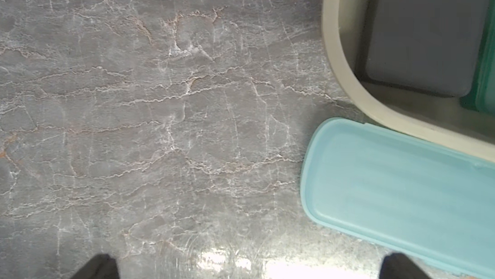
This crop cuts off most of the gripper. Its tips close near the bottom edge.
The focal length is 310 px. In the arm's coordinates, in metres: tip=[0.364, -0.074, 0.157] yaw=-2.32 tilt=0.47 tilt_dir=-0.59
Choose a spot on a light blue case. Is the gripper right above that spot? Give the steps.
Light blue case: pixel (491, 222)
Spot straight below the gripper: (257, 164)
Error right in the image ≈ 0.162 m
Error up in the image ≈ -0.032 m
Image right, in the arm's axes = (cos(yaw), sin(yaw)) = (cos(-2.32), sin(-2.32)) = (-0.681, -0.732)
Image up, in the arm's axes = (-sin(yaw), cos(yaw)) = (0.732, -0.681)
Move = error right × image right + error up × image up = 0.162 × (-0.681, -0.732) + (-0.032) × (0.732, -0.681) = (-0.134, -0.097) m
New position = tip + move = (0.364, -0.074) + (-0.134, -0.097) = (0.230, -0.171) m
Distance to move = √((-0.134)² + (-0.097)²) = 0.165 m
Lined up (within 0.02 m)? 0.165 ≥ 0.02, so no
